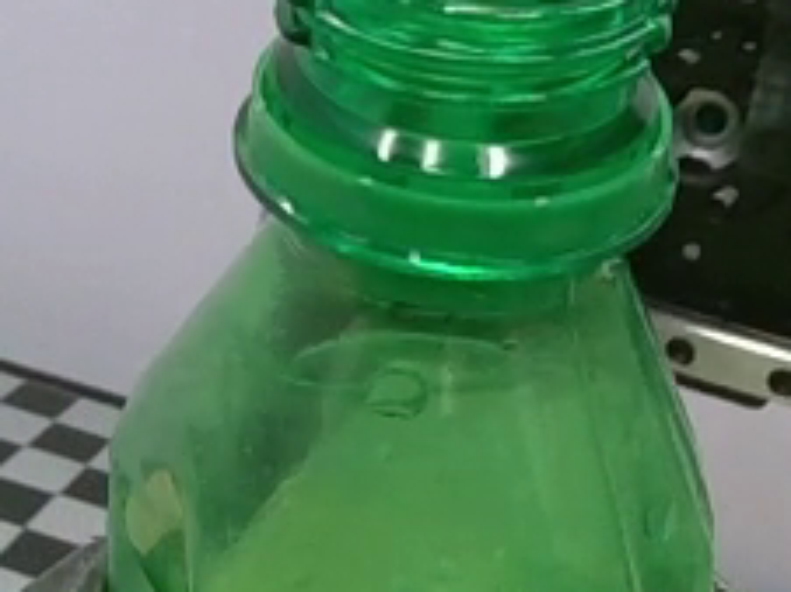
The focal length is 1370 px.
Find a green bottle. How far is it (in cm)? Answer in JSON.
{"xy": [414, 523], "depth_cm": 9.7}
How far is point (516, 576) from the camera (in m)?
0.099
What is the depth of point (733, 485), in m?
0.792
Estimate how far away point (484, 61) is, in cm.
8.3
